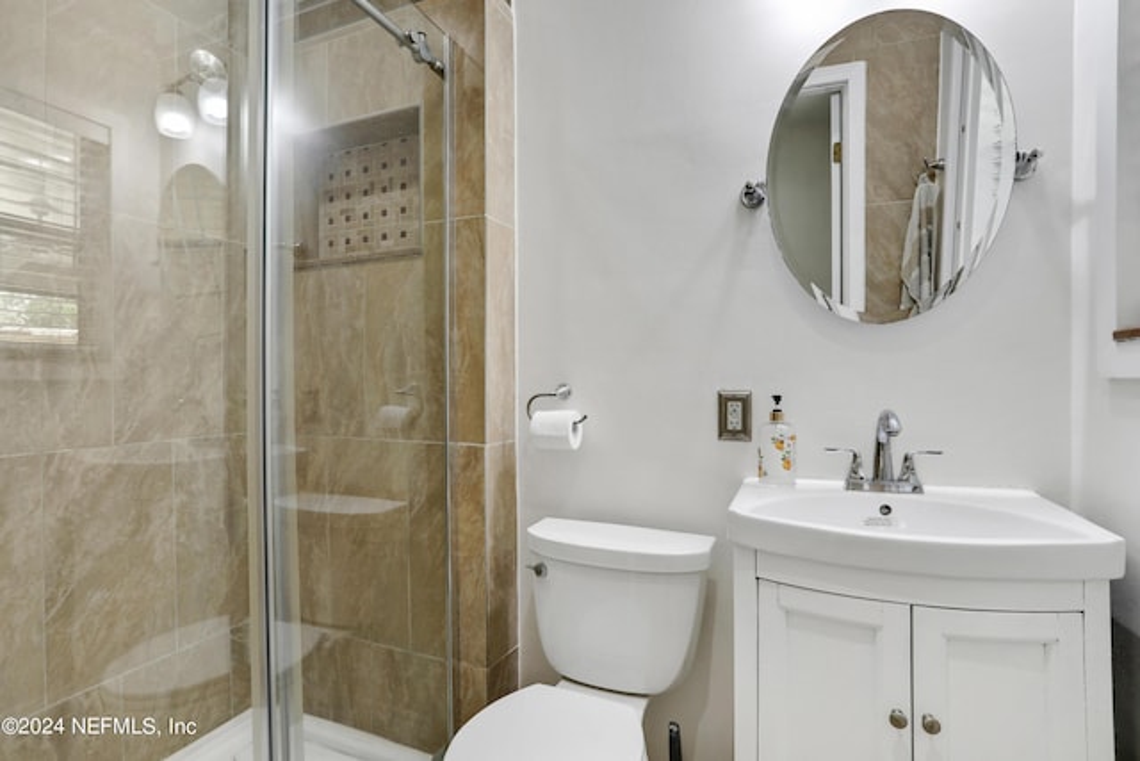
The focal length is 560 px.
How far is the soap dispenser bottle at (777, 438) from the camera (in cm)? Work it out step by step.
Endpoints: (779, 394), (776, 484)
Real span: about 20.9 cm
Span in the image = sqrt((779 - 776)^2 + (484 - 394)^2) = 90 px
Depth = focal length * real span / span in the image = 560 * 20.9 / 90 = 130.0 cm
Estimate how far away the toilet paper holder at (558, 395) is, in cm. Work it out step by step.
Endpoints: (526, 415), (586, 415)
Real span: about 16.8 cm
Span in the image = 586 - 526 = 60 px
Depth = focal length * real span / span in the image = 560 * 16.8 / 60 = 156.8 cm
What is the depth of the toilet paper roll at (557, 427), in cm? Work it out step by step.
Endpoints: (529, 429), (583, 429)
Real span: about 14.0 cm
Span in the image = 583 - 529 = 54 px
Depth = focal length * real span / span in the image = 560 * 14.0 / 54 = 145.2 cm
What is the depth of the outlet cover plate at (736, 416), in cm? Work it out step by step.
Endpoints: (734, 390), (734, 441)
Real span: about 12.6 cm
Span in the image = 441 - 390 = 51 px
Depth = focal length * real span / span in the image = 560 * 12.6 / 51 = 138.4 cm
